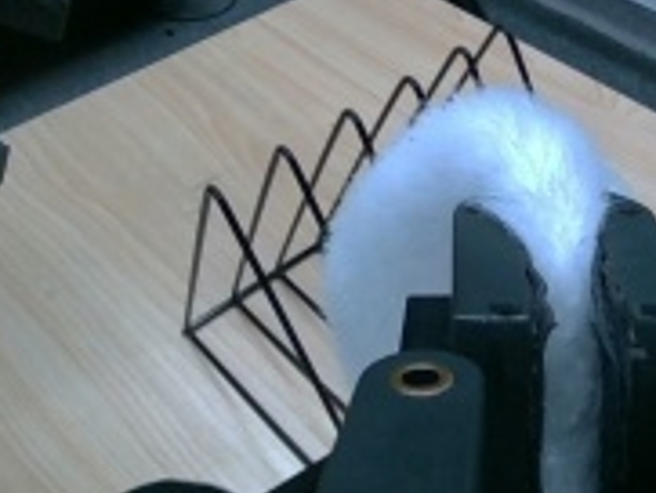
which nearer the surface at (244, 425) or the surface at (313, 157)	surface at (244, 425)
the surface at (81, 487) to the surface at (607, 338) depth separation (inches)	13
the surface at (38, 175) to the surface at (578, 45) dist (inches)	53
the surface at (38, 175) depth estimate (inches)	23
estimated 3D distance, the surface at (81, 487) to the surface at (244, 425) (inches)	3
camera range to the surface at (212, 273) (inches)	20
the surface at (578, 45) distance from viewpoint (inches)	65
